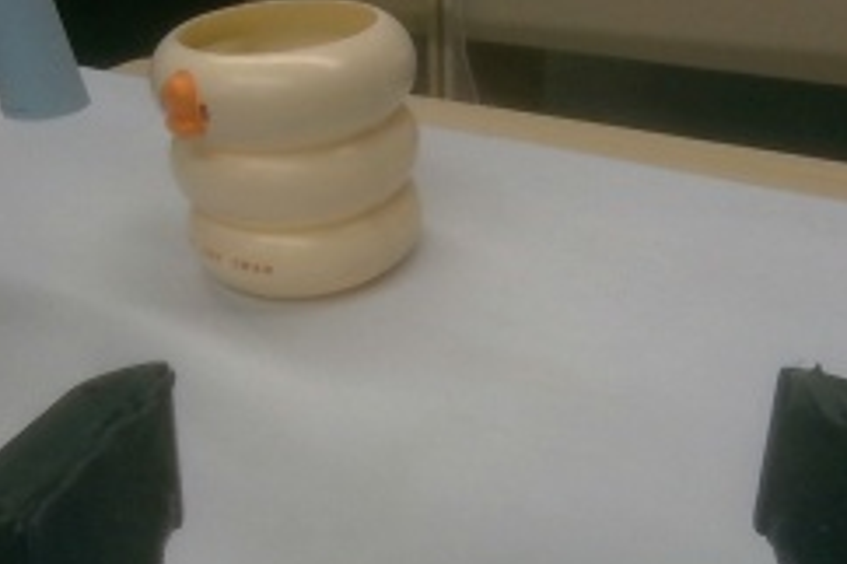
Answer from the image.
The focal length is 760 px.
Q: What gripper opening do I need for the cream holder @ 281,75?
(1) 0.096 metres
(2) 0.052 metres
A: 1
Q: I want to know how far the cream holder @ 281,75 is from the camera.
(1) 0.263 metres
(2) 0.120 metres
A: 1
